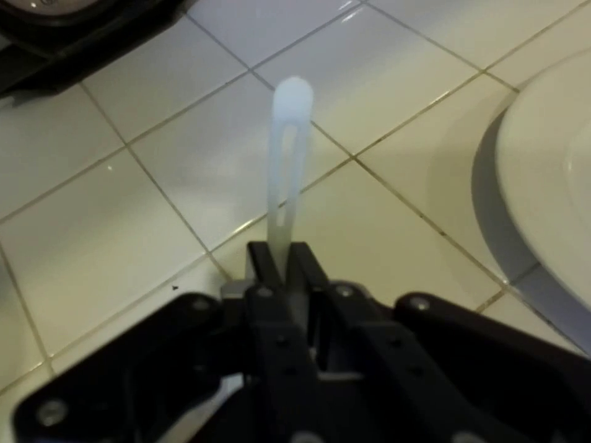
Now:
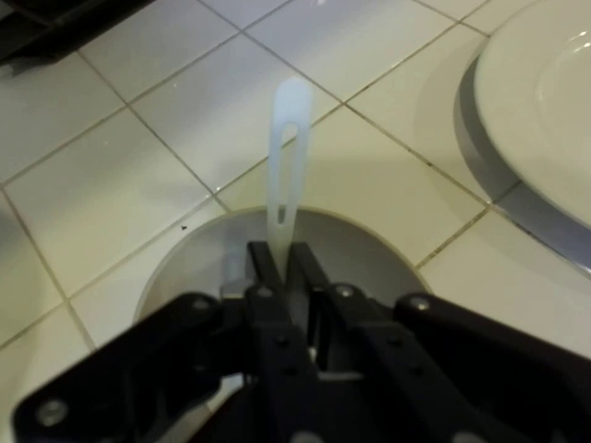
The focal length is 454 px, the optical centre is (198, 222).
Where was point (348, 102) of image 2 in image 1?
[358, 156]
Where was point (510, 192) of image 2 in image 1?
[528, 274]
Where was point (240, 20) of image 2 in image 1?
[250, 58]
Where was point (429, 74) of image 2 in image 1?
[447, 130]
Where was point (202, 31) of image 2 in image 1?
[209, 68]
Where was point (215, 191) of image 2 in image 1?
[211, 249]
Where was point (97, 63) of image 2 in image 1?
[99, 97]
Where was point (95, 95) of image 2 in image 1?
[94, 132]
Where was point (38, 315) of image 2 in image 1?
[18, 375]
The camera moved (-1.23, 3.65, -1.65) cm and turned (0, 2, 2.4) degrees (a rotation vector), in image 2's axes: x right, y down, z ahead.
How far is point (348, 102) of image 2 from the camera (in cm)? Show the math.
Match in image 1: (358, 156)
Lens distortion: small
Without the rotation = (358, 156) rotated by (0, -2, -2.4) degrees = (338, 151)
Parallax in y = 151 - 102 = 49 px
Pixels from centre = 151 - 222 = -71 px
Depth = (focal length × move down - pixels from centre × move ahead) / parallax = (454 × 3.65 - (-71) × (-1.65)) / 49 = (1657.1 - 117.15) / 49 = 1539.95 / 49 = 31.4 cm
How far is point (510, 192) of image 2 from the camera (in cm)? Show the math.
Match in image 1: (528, 274)
Lens distortion: small
Without the rotation = (528, 274) rotated by (0, -2, -2.4) degrees = (506, 260)
Parallax in y = 260 - 192 = 68 px
Pixels from centre = 260 - 222 = 38 px
Depth = (focal length × move down - pixels from centre × move ahead) / parallax = (454 × 3.65 - 38 × (-1.65)) / 68 = (1657.1 - (-62.7)) / 68 = 1719.8 / 68 = 25.3 cm
